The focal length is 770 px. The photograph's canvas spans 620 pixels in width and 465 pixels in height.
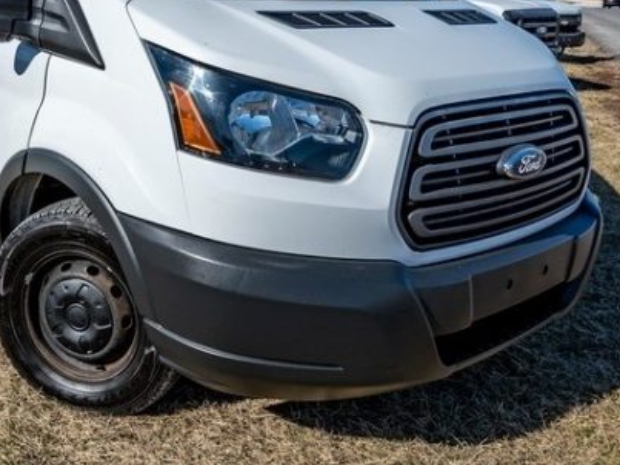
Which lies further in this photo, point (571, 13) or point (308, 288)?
point (571, 13)

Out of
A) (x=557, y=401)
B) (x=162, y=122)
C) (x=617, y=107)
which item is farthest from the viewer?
(x=617, y=107)

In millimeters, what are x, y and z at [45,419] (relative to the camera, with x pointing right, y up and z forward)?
(-976, -691, 2818)

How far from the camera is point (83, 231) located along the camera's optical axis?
2577 millimetres

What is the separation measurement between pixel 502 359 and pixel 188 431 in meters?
1.47

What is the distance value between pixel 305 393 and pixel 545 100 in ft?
4.35

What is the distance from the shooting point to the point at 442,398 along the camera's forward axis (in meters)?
3.30

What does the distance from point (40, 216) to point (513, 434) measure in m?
1.90

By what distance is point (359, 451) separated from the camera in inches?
115

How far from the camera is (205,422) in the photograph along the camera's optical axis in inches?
116

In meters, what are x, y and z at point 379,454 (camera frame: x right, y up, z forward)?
(0.22, -0.76, 2.93)

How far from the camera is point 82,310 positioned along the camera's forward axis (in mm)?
2777

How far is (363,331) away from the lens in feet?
7.78

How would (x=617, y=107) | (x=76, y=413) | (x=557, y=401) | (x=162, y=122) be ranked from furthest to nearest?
(x=617, y=107) > (x=557, y=401) > (x=76, y=413) > (x=162, y=122)

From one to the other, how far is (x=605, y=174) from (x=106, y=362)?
16.9 feet

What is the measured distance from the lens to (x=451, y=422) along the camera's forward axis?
3.16 m

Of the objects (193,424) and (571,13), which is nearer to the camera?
(193,424)

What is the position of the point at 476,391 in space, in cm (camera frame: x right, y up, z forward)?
(63, -61, 338)

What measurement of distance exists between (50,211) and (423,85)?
4.45 ft

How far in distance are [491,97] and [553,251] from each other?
1.96ft

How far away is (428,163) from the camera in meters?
2.42

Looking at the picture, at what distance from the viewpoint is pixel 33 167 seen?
267 cm
